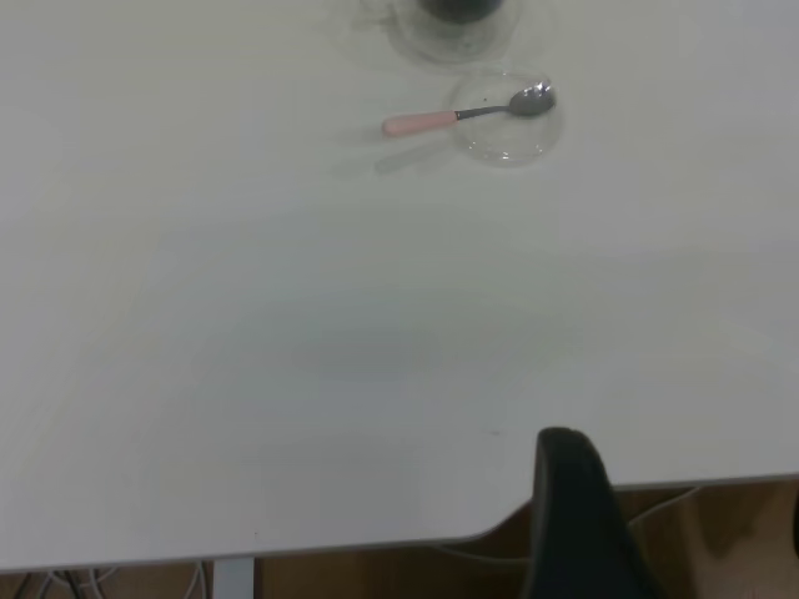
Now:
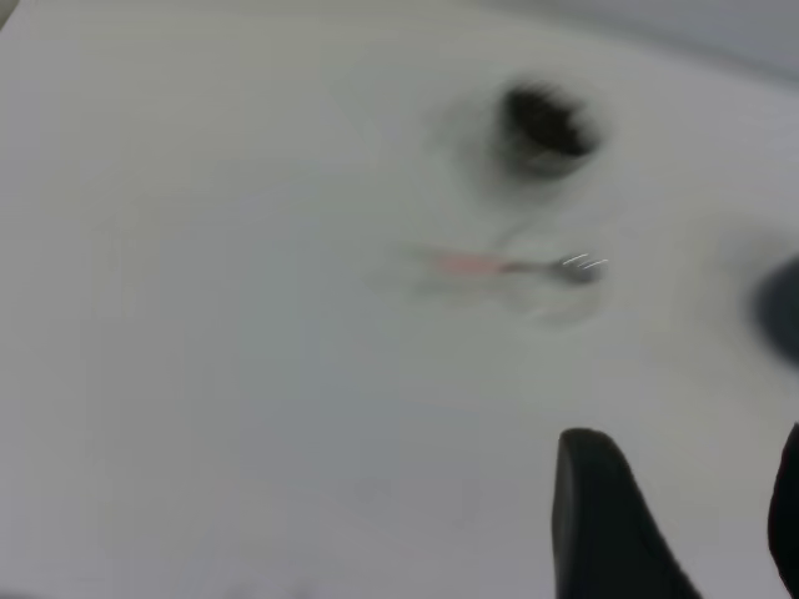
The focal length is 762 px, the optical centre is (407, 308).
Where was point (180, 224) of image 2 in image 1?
[124, 193]
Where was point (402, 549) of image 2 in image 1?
[429, 411]
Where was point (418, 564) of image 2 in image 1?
[448, 419]
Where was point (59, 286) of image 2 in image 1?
[29, 282]
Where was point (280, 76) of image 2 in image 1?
[175, 34]
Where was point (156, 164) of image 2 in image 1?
[84, 147]
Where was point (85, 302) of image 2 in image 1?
[58, 288]
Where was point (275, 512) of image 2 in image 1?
[298, 415]
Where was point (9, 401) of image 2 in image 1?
[16, 396]
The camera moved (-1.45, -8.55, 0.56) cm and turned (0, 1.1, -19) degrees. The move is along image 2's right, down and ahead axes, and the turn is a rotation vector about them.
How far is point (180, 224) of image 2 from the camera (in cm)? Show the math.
Same point in image 1: (124, 193)
Lens distortion: small
Corrected for the turn = (124, 193) rotated by (0, -1.1, 19) degrees = (161, 103)
Disparity in y = 103 − 224 = -121 px
Pixels from centre = 103 − 308 = -205 px
Depth = (focal length × move down − pixels from centre × move ahead) ÷ disparity = (762 × (-8.55) − (-205) × 0.56) ÷ (-121) = (-6515.1 − (-114.8)) ÷ (-121) = -6400.3 ÷ (-121) = 52.9 cm
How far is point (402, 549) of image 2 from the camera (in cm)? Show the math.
Same point in image 1: (429, 411)
Lens distortion: small
Corrected for the turn = (429, 411) rotated by (0, -1.1, 19) degrees = (380, 410)
Disparity in y = 410 − 549 = -139 px
Pixels from centre = 410 − 308 = 102 px
Depth = (focal length × move down − pixels from centre × move ahead) ÷ disparity = (762 × (-8.55) − 102 × 0.56) ÷ (-139) = (-6515.1 − 57.12) ÷ (-139) = -6572.22 ÷ (-139) = 47.3 cm
